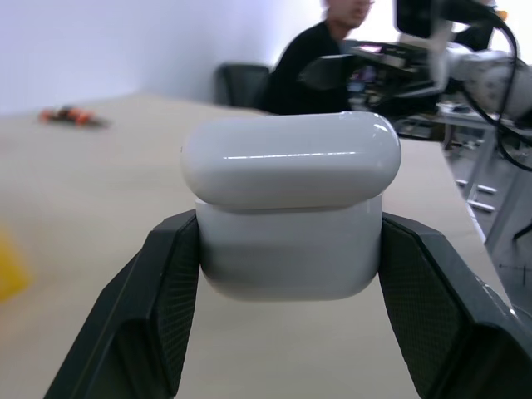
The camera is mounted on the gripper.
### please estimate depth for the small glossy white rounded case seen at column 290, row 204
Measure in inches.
3.1 inches.

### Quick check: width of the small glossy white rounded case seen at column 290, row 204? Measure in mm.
48 millimeters.

